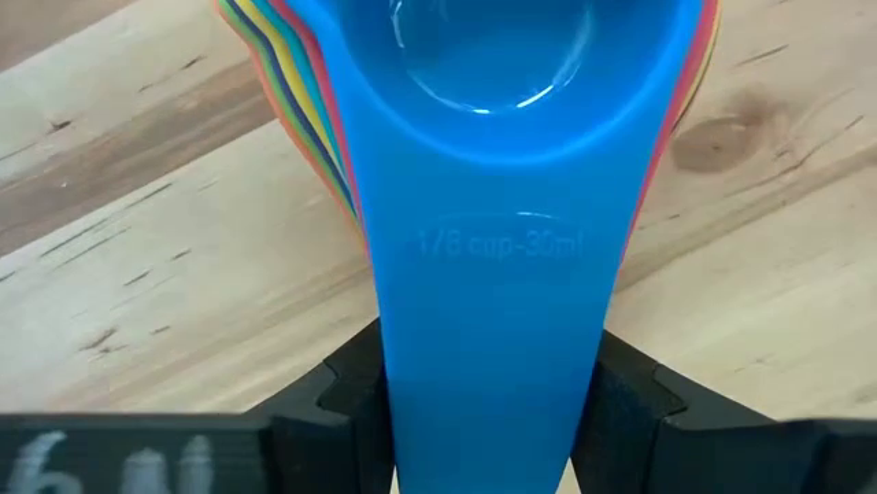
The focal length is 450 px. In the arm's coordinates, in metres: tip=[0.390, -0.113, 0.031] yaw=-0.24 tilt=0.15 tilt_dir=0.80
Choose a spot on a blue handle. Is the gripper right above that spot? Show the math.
Blue handle: pixel (493, 345)
Spot straight below the gripper: (482, 327)
Error right in the image ≈ -0.004 m
Error up in the image ≈ 0.013 m, after correcting for the viewing angle (in raw pixels, the point is below the landing spot)
Image right, in the arm's axes = (cos(yaw), sin(yaw)) = (cos(-0.24), sin(-0.24)) = (0.971, -0.238)
Image up, in the arm's axes = (-sin(yaw), cos(yaw)) = (0.238, 0.971)
Move = error right · image right + error up · image up = -0.004 · (0.971, -0.238) + 0.013 · (0.238, 0.971) = (-0.001, 0.014) m
Target = tip + move = (0.390, -0.113) + (-0.001, 0.014) = (0.389, -0.099) m
Distance to move = √((-0.001)² + 0.014²) = 0.014 m
Lined up (within 0.02 m)? 0.014 < 0.02, so yes
